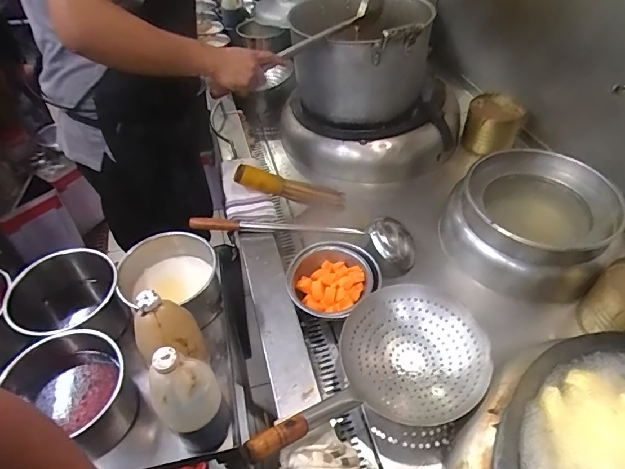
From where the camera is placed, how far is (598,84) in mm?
1020

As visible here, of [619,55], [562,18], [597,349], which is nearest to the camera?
[597,349]

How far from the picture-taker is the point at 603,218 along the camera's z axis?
85.1cm

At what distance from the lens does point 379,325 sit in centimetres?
80.6

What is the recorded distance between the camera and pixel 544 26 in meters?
1.163

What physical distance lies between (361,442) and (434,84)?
986mm

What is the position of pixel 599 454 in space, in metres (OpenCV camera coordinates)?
(0.356, 0.272, 0.522)

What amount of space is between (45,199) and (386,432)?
4.993 feet

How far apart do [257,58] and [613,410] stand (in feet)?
2.783

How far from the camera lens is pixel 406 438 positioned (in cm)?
70.9

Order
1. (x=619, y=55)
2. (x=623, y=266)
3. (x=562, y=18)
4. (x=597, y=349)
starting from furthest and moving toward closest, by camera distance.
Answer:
(x=562, y=18), (x=619, y=55), (x=623, y=266), (x=597, y=349)

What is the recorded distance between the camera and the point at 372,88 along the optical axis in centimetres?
108.3

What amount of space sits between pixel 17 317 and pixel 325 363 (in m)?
0.551

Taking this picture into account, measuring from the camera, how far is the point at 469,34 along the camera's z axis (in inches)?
58.82

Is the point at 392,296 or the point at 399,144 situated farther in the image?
the point at 399,144

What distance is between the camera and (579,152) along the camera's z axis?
3.572 feet

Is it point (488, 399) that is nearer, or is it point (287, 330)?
point (488, 399)

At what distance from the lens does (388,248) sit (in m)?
0.931

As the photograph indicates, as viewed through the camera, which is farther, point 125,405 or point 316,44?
point 316,44

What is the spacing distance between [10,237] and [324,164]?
46.92 inches

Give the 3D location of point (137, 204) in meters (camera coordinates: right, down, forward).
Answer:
(-0.496, -0.084, 1.193)

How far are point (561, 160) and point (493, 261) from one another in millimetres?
275

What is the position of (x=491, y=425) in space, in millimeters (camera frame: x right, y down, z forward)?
(268, 287, 632)
